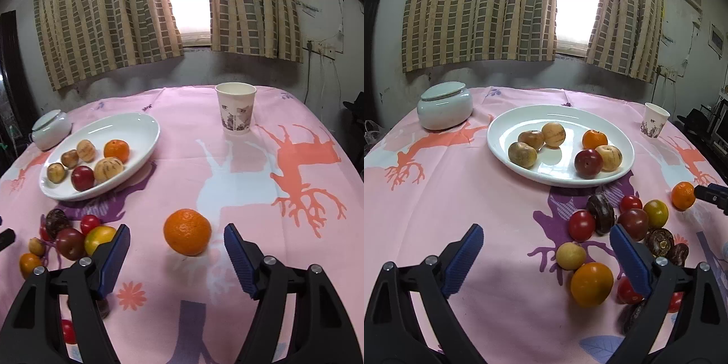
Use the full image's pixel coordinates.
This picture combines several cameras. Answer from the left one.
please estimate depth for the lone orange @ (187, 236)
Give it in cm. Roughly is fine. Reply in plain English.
It's roughly 14 cm from the lens.
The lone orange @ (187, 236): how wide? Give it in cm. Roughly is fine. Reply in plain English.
About 5 cm, judging by the image.
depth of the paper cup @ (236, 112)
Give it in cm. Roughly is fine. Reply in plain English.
Maybe 26 cm.
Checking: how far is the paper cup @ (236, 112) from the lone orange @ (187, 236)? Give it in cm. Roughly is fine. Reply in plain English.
Around 22 cm, point to point.
